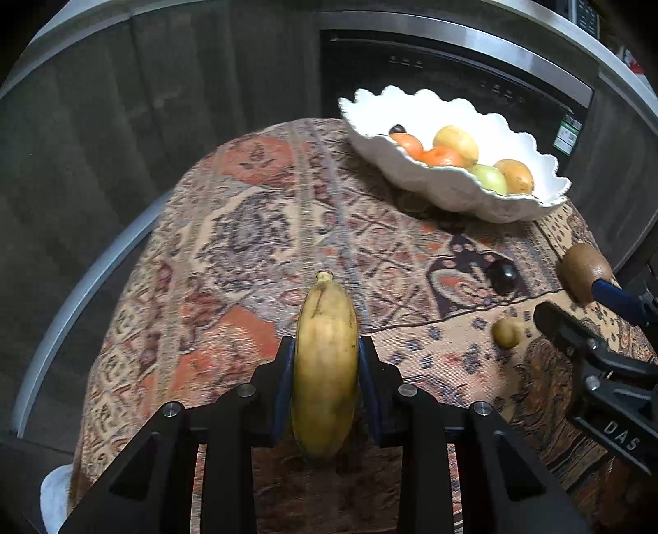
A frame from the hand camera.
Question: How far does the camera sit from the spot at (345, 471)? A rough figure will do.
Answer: 11 centimeters

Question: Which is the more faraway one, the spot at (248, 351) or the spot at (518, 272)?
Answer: The spot at (518, 272)

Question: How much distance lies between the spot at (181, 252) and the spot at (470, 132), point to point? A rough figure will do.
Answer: 41 centimeters

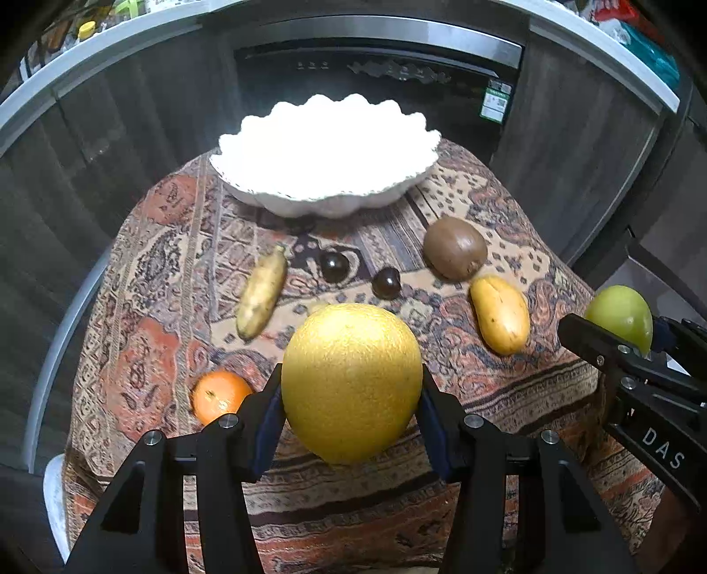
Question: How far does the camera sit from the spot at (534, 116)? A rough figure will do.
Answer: 33 centimeters

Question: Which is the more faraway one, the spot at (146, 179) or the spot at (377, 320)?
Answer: The spot at (146, 179)

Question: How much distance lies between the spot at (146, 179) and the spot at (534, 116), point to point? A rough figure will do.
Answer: 77 centimeters

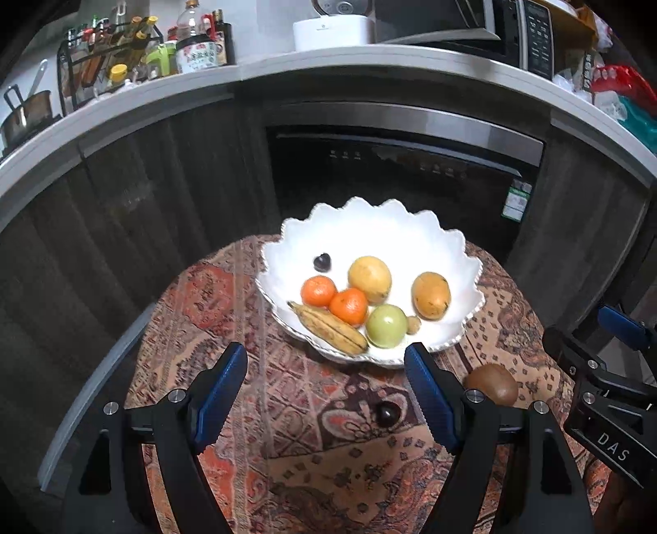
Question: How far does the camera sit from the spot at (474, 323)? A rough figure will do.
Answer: 30 centimeters

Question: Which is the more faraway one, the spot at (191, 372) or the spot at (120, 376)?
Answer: The spot at (120, 376)

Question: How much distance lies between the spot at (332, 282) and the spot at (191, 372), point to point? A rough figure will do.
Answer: 22 centimeters

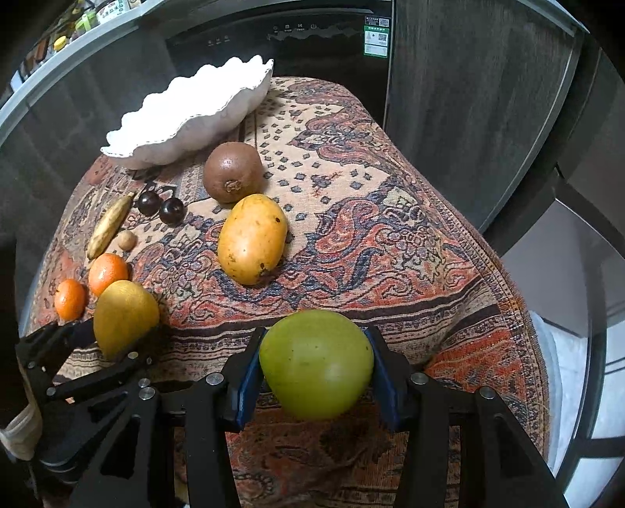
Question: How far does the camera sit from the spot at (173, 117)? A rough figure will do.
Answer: 32 centimeters

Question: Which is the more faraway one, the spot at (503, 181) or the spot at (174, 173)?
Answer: The spot at (503, 181)

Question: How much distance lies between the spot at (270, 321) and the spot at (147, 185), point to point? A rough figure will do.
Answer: 26 centimeters

